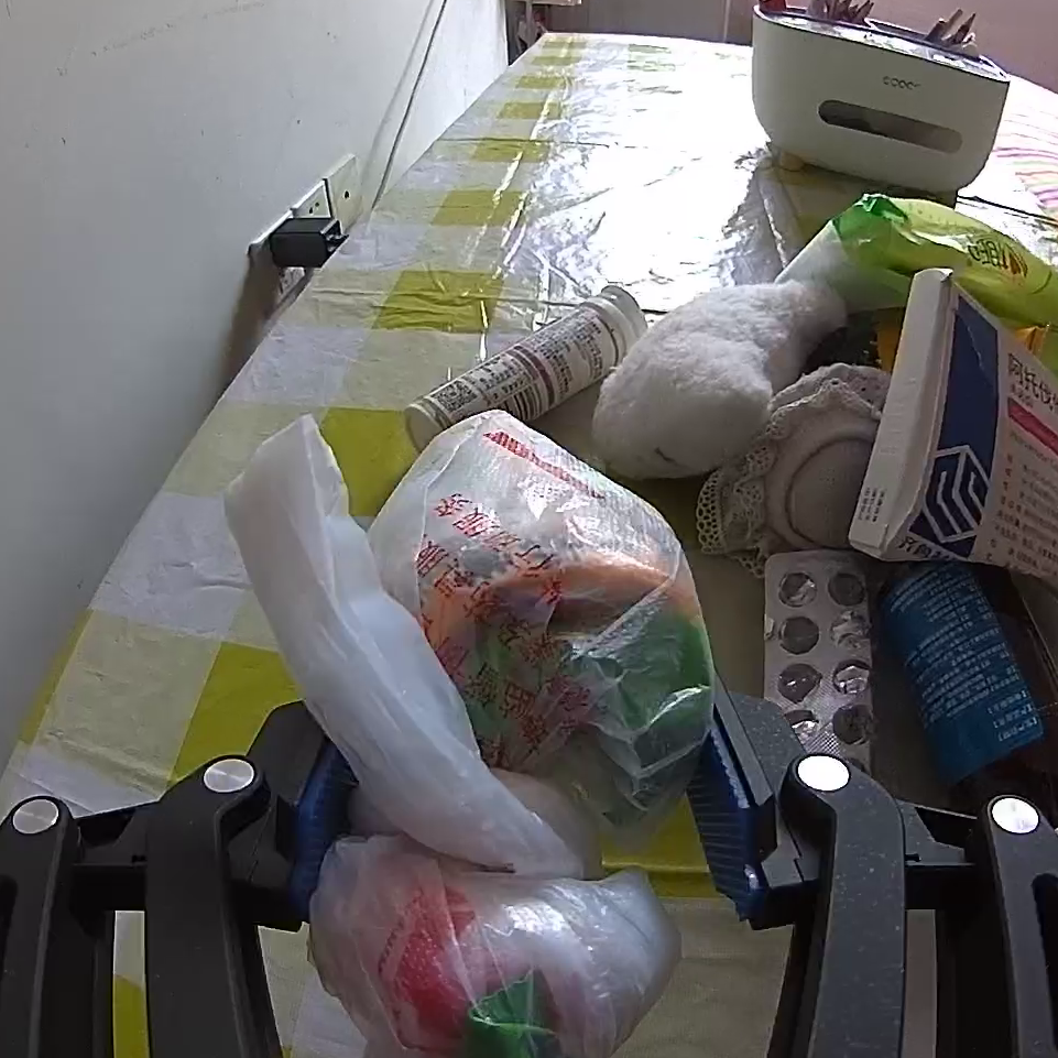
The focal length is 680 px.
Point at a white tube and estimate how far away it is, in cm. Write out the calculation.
Pixel: (529, 370)
Opposite edges: (508, 347), (546, 412)
Apparent size = sqrt((546 - 508)^2 + (412 - 347)^2) = 75 px
Real size: about 2.7 cm
Distance from the camera = focal length * real size / apparent size = 680 * 2.7 / 75 = 24.5 cm
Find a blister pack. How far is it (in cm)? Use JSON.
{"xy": [820, 651], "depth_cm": 17.2}
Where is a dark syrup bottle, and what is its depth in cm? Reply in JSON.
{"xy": [974, 673], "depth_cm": 14.1}
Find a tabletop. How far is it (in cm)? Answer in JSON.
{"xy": [606, 199], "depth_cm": 40.8}
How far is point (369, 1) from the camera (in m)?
0.731
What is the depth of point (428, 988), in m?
0.063
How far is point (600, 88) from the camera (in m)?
0.609
